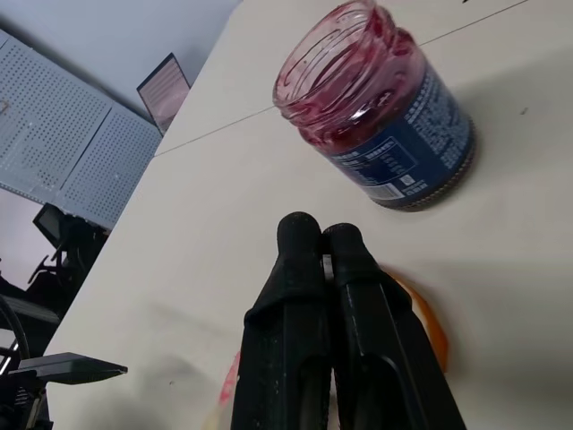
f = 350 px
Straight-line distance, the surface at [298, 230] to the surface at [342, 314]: 0.03 meters.
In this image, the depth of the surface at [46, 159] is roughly 1.22 meters.
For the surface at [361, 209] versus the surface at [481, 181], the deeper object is the surface at [361, 209].
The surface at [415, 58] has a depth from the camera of 0.12 meters.
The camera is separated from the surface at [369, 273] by 0.07 meters.
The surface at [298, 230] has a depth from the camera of 0.09 meters.
